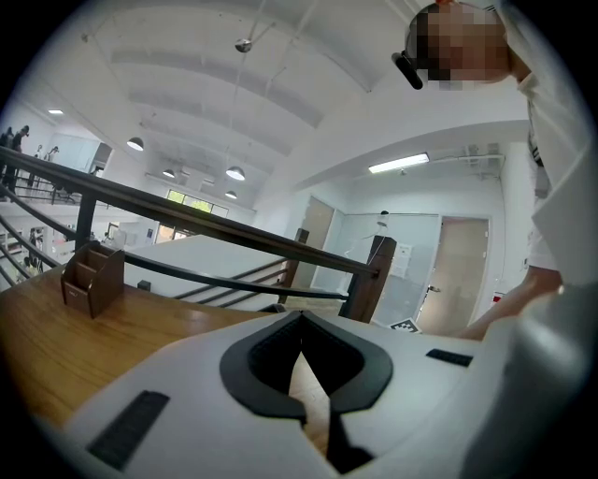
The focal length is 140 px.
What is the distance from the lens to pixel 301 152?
3051mm

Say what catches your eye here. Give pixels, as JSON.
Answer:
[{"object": "holder", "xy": [92, 277]}]

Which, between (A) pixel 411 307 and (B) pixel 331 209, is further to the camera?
(B) pixel 331 209

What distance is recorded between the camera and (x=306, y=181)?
254.1 centimetres

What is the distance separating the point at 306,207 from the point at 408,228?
2410 mm

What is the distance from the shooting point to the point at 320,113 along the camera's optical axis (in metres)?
2.464

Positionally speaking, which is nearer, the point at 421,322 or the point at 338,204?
the point at 421,322

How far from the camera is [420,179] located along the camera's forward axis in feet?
7.918

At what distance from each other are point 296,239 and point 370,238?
205.4 cm

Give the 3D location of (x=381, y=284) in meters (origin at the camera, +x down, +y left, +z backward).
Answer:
(0.341, -0.649, -1.023)

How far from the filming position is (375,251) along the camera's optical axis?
1.067 meters

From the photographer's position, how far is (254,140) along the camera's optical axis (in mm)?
3474

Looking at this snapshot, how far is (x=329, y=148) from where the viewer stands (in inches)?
79.53

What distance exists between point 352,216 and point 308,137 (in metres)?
2.390

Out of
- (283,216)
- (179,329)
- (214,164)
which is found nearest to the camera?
(179,329)

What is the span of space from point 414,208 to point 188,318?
142.22 inches

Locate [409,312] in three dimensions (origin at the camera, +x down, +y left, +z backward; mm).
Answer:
(1336, -2060, -2127)

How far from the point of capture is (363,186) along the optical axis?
3751 millimetres
